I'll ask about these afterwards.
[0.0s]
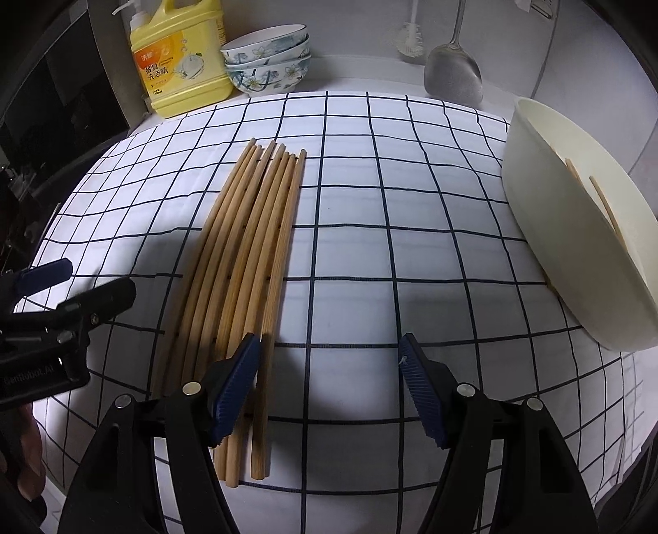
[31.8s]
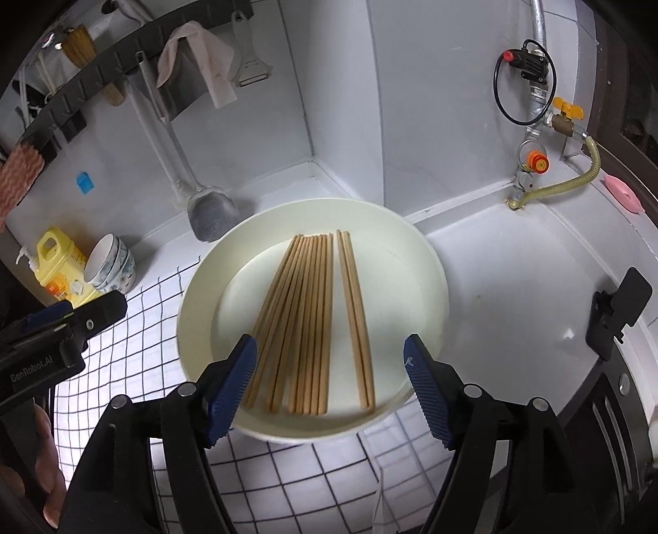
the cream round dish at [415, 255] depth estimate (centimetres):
27.6
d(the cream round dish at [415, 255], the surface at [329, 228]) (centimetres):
13.2
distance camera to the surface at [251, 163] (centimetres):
44.4
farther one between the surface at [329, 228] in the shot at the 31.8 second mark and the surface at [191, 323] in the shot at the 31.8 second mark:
surface at [329, 228] in the shot at the 31.8 second mark
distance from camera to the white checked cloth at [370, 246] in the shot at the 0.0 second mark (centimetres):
15.4
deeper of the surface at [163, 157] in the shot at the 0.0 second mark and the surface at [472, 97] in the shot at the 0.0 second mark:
surface at [472, 97] in the shot at the 0.0 second mark
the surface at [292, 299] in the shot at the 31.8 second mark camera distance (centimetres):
30.0
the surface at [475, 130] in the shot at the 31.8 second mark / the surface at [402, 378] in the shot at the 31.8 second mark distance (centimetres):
33.3
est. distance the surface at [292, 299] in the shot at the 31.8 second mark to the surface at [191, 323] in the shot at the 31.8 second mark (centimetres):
12.4
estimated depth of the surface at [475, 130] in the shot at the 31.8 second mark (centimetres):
26.2
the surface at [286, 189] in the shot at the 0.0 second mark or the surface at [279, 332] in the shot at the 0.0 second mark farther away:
surface at [286, 189] in the shot at the 0.0 second mark
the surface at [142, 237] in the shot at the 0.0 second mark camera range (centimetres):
16.3
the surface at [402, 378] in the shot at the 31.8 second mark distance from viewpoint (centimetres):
22.7
